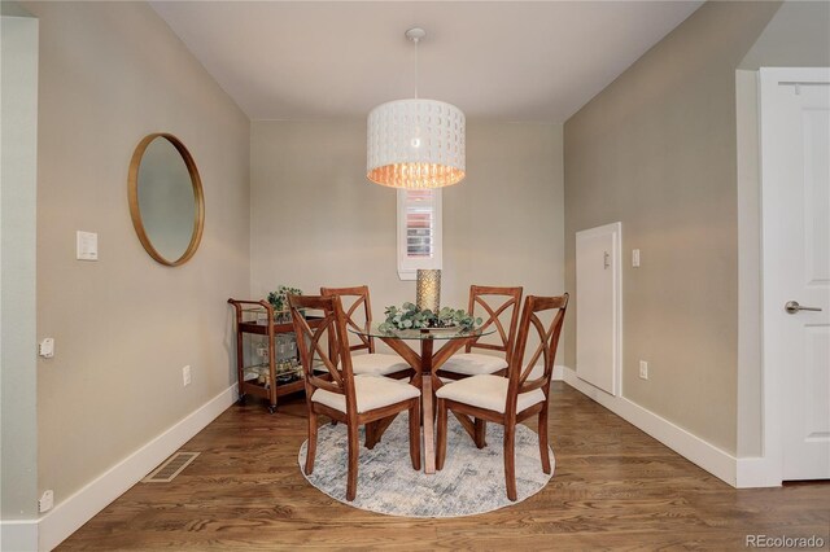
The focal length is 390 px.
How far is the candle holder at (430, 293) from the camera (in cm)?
235.0
